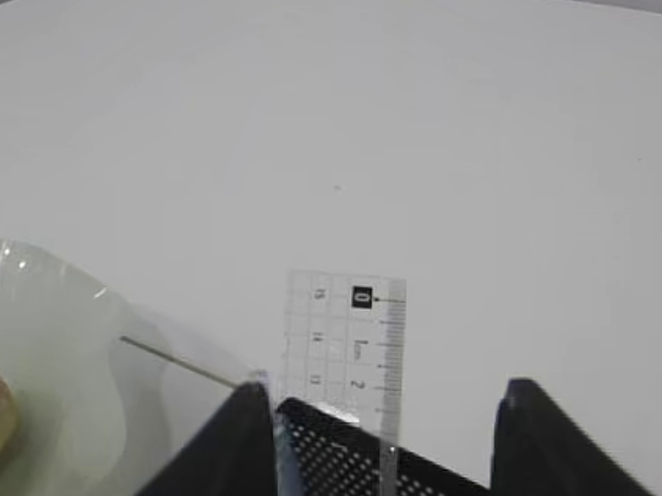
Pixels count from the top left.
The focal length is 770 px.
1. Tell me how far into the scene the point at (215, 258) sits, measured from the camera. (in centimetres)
42.7 centimetres
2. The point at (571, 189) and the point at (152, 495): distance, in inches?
16.5 inches
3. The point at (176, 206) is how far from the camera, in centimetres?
47.3 centimetres
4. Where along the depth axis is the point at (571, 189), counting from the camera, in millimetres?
466 millimetres
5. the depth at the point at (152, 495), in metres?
0.087 metres
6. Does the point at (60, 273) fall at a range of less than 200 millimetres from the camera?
No
